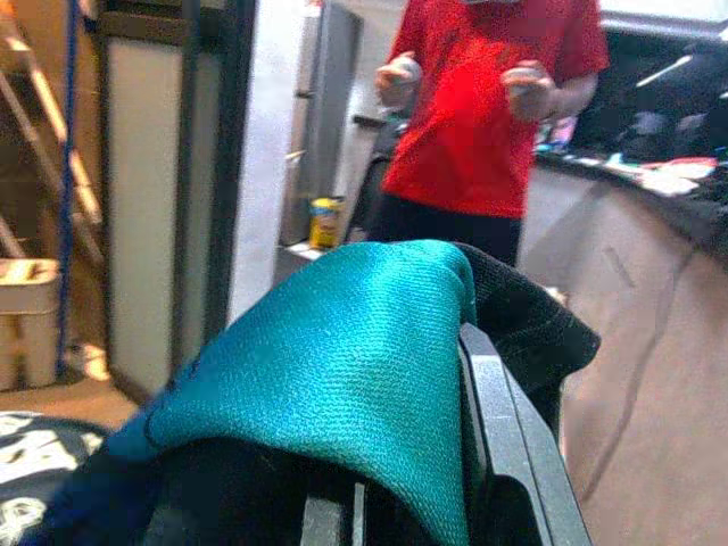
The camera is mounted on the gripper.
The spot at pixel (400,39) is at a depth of 43.2 inches.
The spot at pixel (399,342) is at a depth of 2.9 inches.
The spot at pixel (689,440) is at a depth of 24.0 inches.
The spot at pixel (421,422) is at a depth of 2.7 inches.
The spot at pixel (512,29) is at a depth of 37.6 inches.
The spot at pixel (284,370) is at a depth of 2.7 inches.
